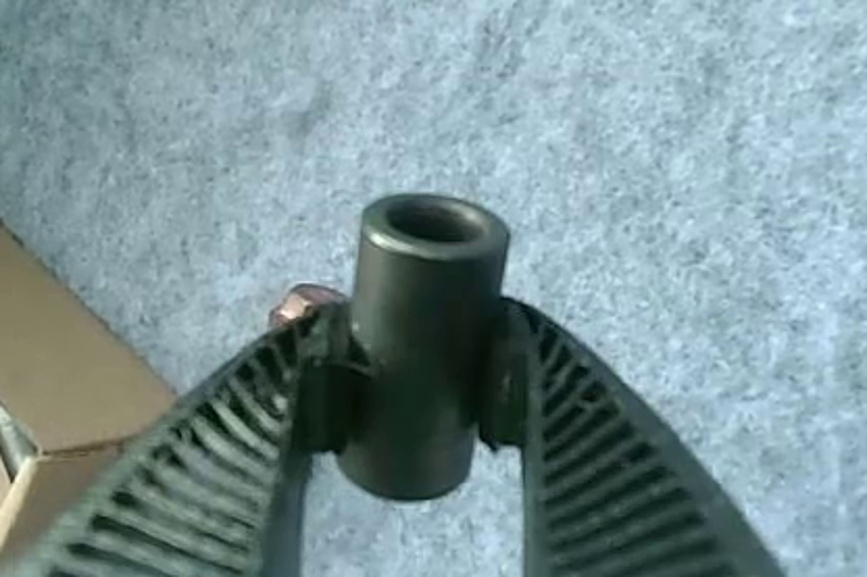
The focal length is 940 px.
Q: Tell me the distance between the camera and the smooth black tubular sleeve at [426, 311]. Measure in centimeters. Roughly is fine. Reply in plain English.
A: Maybe 11 centimeters.
